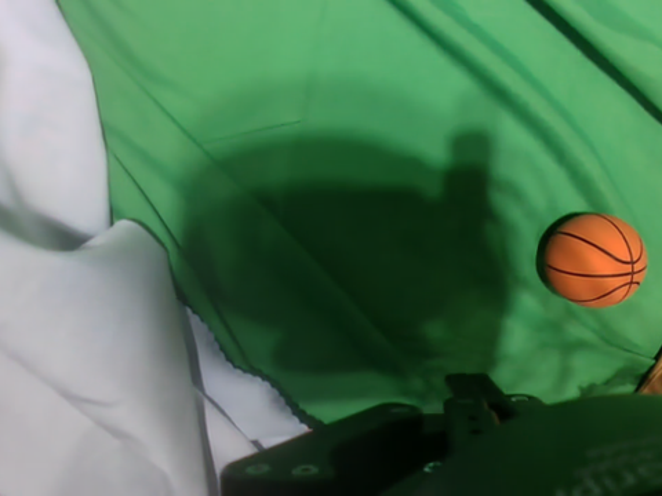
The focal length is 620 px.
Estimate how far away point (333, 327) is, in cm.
42.6
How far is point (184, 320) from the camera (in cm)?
41.0
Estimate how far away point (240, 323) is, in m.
0.418
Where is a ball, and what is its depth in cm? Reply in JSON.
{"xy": [595, 252], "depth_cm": 37.8}
